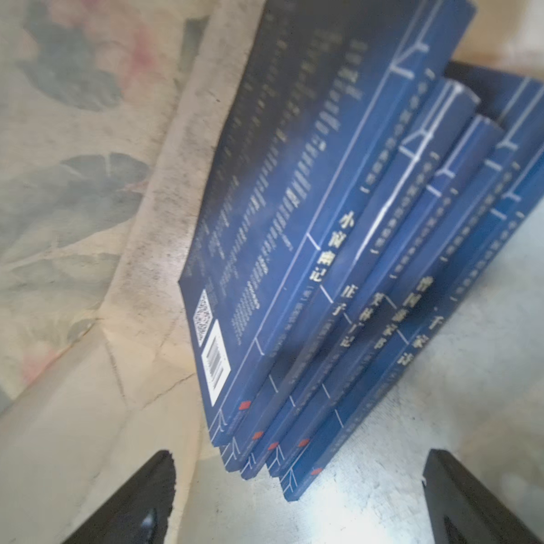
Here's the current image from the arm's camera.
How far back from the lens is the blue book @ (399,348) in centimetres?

12.7 centimeters

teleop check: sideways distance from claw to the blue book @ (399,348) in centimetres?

right: 4.0 centimeters

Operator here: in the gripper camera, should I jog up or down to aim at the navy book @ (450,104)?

up

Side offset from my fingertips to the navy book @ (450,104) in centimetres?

right: 3.5 centimeters

